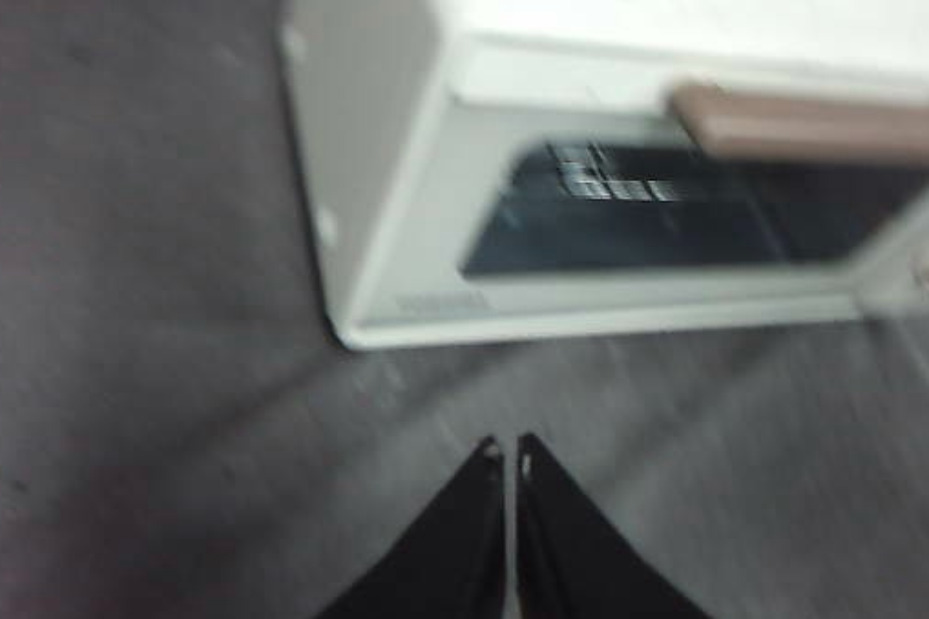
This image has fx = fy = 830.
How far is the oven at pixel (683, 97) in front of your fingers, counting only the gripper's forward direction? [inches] about 6.3 in
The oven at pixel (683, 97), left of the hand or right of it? right
